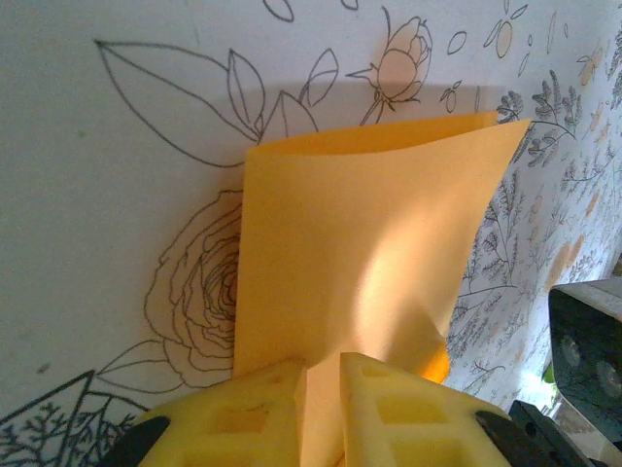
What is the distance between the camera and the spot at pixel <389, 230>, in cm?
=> 9.3 centimetres
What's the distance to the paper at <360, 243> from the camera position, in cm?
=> 8.7 centimetres
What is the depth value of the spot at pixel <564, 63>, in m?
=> 0.144 metres
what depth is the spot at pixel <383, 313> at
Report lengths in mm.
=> 108 millimetres
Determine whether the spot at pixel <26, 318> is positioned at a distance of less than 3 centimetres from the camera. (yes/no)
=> no
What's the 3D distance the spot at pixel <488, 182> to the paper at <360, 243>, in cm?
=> 6.5 centimetres
